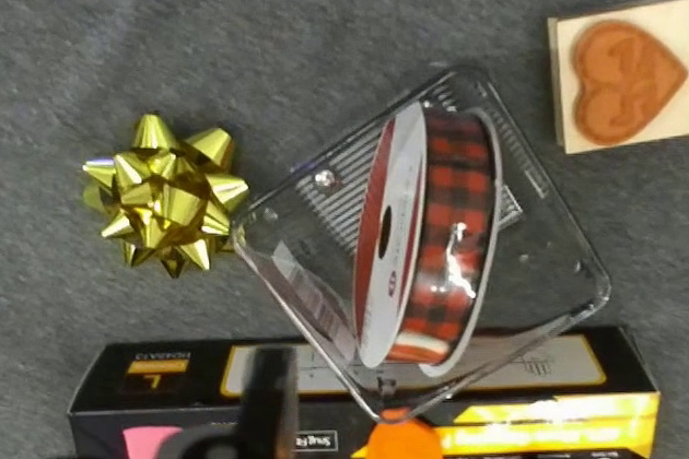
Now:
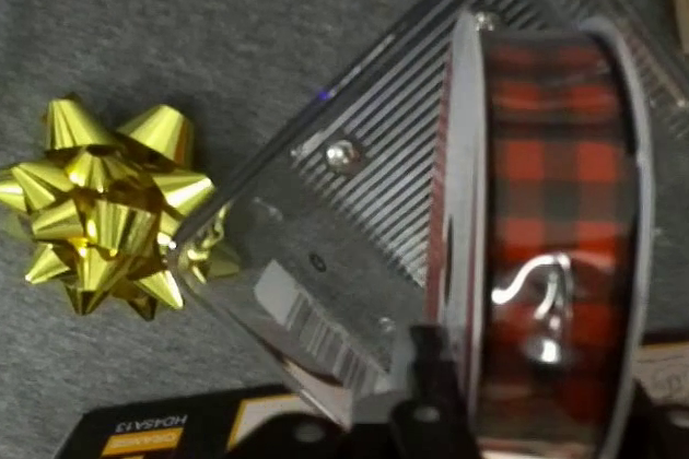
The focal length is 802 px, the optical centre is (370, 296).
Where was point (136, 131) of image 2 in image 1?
[197, 143]
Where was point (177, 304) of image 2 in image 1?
[205, 266]
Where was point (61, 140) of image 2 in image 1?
[147, 142]
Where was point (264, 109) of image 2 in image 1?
[283, 140]
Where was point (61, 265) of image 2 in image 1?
[129, 227]
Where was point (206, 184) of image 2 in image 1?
[240, 185]
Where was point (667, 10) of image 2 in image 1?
[549, 117]
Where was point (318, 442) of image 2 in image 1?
on the gripper
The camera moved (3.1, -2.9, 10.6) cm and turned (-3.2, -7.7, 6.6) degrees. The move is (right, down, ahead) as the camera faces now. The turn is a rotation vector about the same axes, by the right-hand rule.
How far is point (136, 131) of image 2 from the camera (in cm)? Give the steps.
Match in image 1: (197, 143)
Lens distortion: small
Corrected for the turn = (197, 143) rotated by (3.2, 7.7, -6.6) degrees = (287, 114)
Disparity in x = 287 − 136 = 151 px
Pixels from centre = 287 − 370 = -83 px
Depth = (focal length × move right − pixels from centre × move ahead) / disparity = (802 × 3.1 − (-83) × 10.6) / 151 = (2486.2 − (-879.8)) / 151 = 3366 / 151 = 22.3 cm
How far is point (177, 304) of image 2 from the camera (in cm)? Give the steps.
Match in image 1: (205, 266)
Lens distortion: small
Corrected for the turn = (205, 266) rotated by (3.2, 7.7, -6.6) degrees = (310, 235)
Disparity in x = 310 − 177 = 133 px
Pixels from centre = 310 − 370 = -60 px
Depth = (focal length × move right − pixels from centre × move ahead) / disparity = (802 × 3.1 − (-60) × 10.6) / 133 = (2486.2 − (-636)) / 133 = 3122.2 / 133 = 23.5 cm
